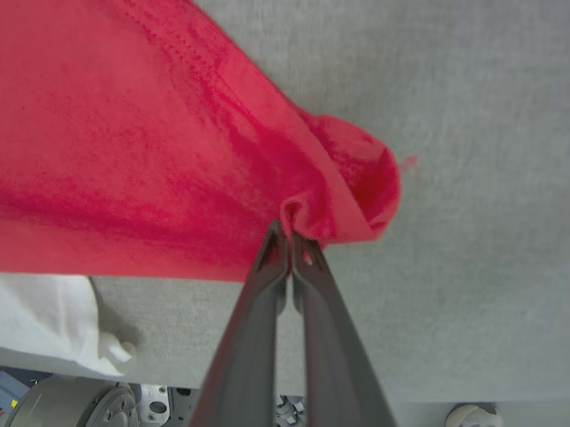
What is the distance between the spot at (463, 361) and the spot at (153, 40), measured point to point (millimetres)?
Approximately 201 mm.
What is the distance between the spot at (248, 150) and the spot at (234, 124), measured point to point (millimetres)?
Approximately 11 mm.
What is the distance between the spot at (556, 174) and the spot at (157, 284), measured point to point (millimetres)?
Approximately 189 mm.
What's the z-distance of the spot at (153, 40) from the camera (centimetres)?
Approximately 10.0 cm.
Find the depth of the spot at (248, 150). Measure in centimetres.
Approximately 11.6 cm.
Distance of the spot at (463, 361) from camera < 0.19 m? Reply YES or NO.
YES.
